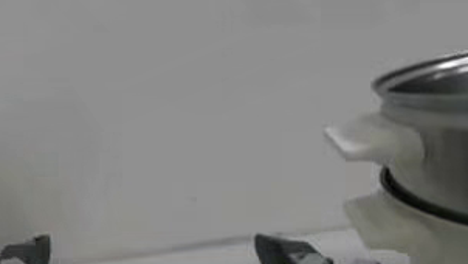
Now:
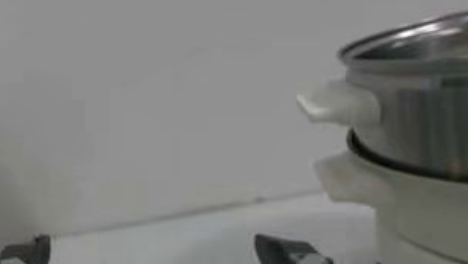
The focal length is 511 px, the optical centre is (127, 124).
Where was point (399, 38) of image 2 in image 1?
[440, 68]
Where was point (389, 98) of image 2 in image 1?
[433, 137]
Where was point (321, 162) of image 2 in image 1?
[352, 202]
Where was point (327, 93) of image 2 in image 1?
[361, 128]
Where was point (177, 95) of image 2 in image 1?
[193, 121]
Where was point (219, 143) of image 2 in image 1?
[235, 173]
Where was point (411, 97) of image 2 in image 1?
[457, 136]
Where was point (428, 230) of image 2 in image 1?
out of view
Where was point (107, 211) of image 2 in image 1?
[116, 240]
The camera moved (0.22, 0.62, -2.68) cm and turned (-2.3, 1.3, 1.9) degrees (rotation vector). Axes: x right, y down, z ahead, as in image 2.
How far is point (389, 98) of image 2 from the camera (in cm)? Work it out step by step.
In image 1: (433, 137)
Lens distortion: small
Corrected for the turn = (433, 137) rotated by (2.3, -1.3, -1.9) degrees = (417, 107)
Parallax in x = 417 - 389 = 28 px
Pixels from centre = 417 - 127 = 290 px
Depth = (focal length * move right - pixels from centre * move ahead) / parallax = (511 * 0.22 - 290 * (-2.68)) / 28 = (112.42 - (-777.2)) / 28 = 889.62 / 28 = 31.8 cm
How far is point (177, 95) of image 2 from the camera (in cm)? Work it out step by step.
In image 1: (193, 121)
Lens distortion: small
Corrected for the turn = (193, 121) rotated by (2.3, -1.3, -1.9) degrees = (181, 99)
Parallax in x = 181 - 177 = 4 px, too small to triangulate
Estimated depth: about 71.9 cm
